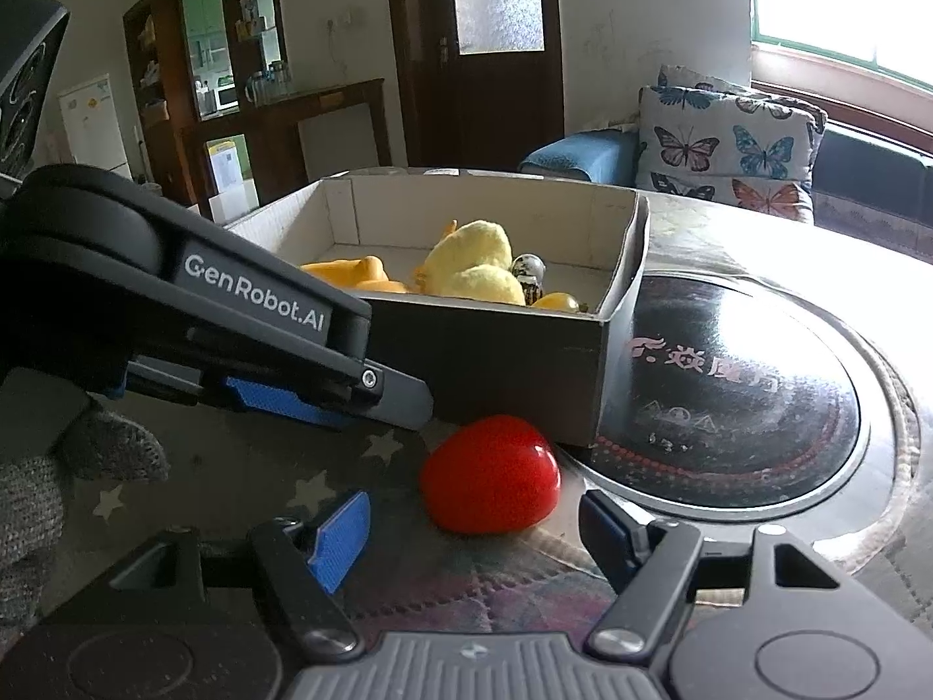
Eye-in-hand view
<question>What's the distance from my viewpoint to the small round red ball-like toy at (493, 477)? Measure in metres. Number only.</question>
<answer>0.185</answer>
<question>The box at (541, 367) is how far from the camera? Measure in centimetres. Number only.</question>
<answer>20.6</answer>
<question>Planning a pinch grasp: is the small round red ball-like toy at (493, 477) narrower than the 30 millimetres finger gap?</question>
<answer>No</answer>
